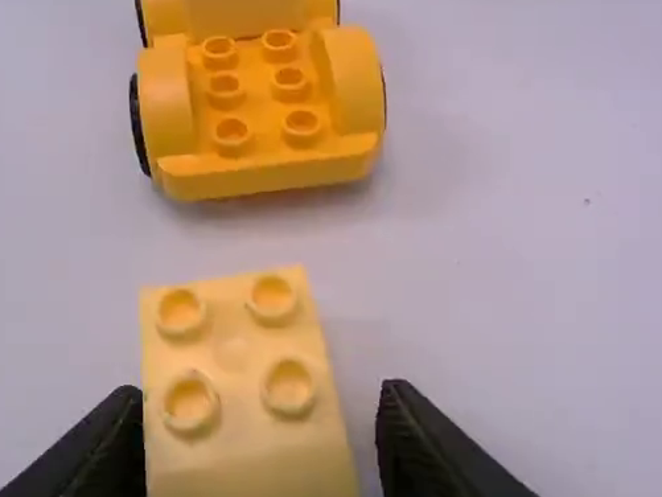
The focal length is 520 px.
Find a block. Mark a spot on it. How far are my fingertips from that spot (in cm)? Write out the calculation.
Where the fingertips would meet: pixel (264, 413), depth ≈ 9.5 cm
Block: pixel (249, 455), depth ≈ 7.8 cm
Ahead = object depth - fingertip depth = 7.8 - 9.5 = -1.7 cm
Right of the fingertips ≈ -0.2 cm
Down from the fingertips ≈ 0.0 cm
Straight-line distance = √(ahead² + right² + down²) = √((-1.7)² + (-0.2)² + 0.0²) = 1.7 cm
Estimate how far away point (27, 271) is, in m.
0.126
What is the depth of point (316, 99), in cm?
12.7
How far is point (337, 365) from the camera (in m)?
0.109
